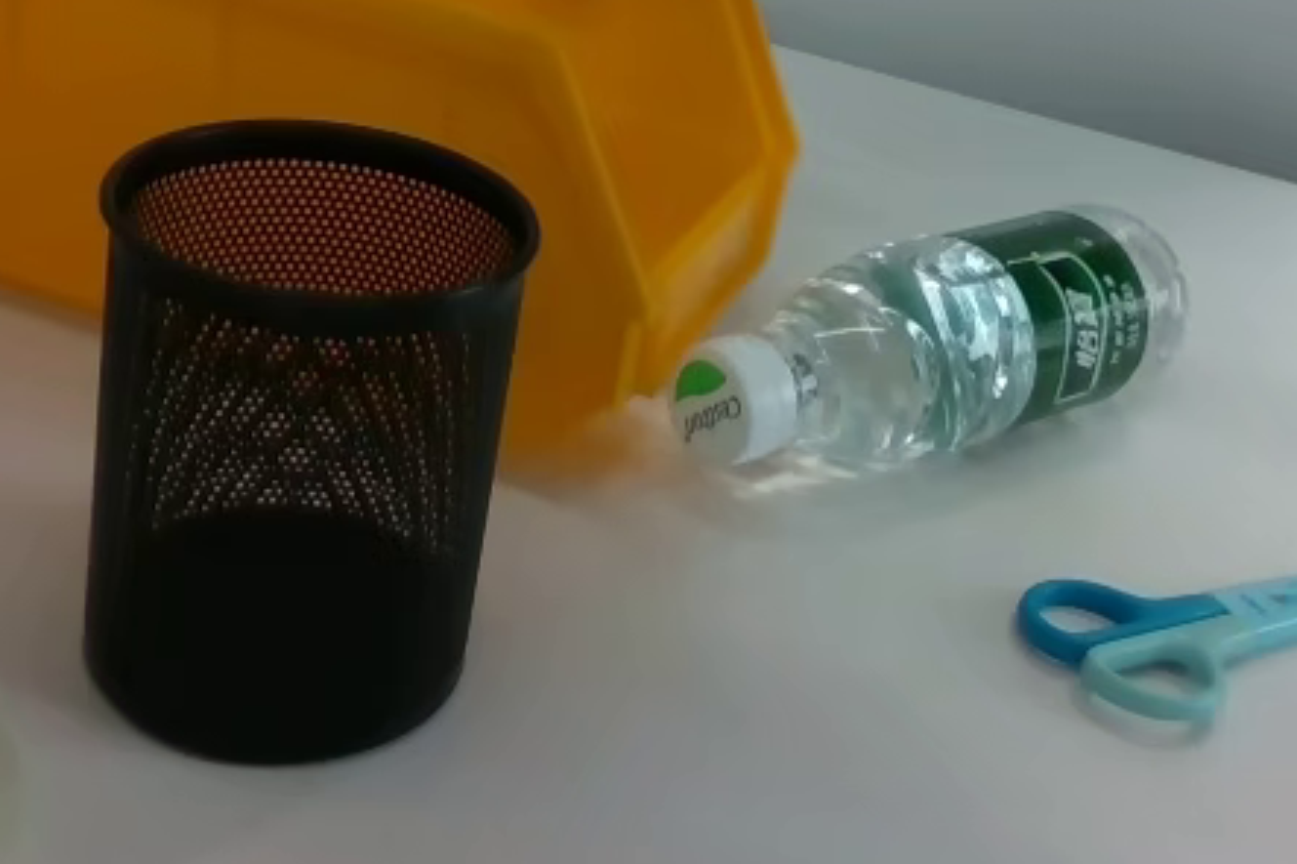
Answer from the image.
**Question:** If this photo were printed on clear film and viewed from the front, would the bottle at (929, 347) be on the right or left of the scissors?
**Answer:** left

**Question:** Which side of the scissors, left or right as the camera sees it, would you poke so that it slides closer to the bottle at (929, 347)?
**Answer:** right

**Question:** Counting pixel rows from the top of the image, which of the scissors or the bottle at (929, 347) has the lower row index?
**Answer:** the bottle

